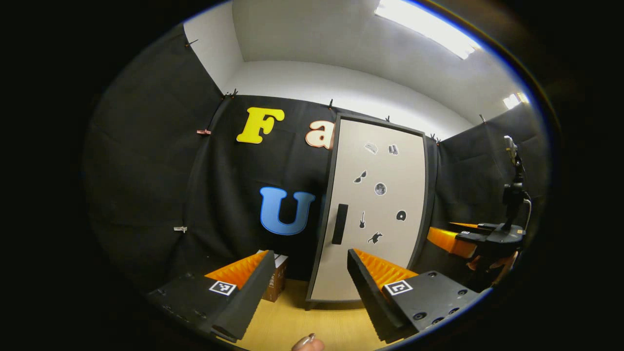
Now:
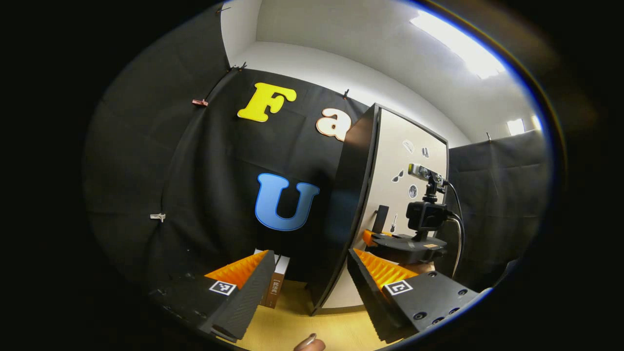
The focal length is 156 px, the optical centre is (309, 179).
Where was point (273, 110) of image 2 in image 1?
[265, 131]
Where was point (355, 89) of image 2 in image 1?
[344, 98]
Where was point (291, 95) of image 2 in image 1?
[280, 115]
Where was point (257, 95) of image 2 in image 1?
[250, 119]
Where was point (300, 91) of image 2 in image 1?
[287, 110]
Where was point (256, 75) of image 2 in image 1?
[247, 100]
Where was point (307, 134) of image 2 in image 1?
[298, 148]
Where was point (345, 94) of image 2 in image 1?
[330, 105]
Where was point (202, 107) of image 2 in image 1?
[206, 136]
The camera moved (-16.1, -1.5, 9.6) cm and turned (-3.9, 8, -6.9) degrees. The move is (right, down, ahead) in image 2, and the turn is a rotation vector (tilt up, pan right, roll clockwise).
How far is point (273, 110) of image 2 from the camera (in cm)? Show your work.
Match in image 1: (265, 131)
Lens distortion: too large to triangulate
Depth by eye ≈ 78.0 cm
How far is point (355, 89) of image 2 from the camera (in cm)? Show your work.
Match in image 1: (344, 98)
Lens distortion: too large to triangulate
Depth by eye ≈ 118.7 cm
